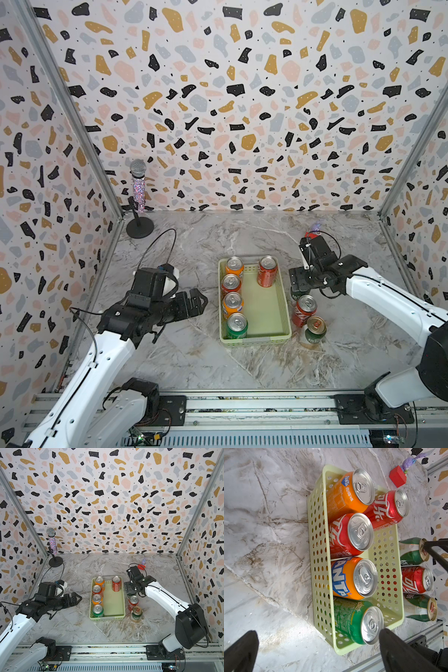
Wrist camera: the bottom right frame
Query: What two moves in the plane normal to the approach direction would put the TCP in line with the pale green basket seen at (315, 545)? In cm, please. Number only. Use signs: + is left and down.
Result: +0.5, -0.9
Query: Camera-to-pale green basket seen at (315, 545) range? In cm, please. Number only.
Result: 24.4
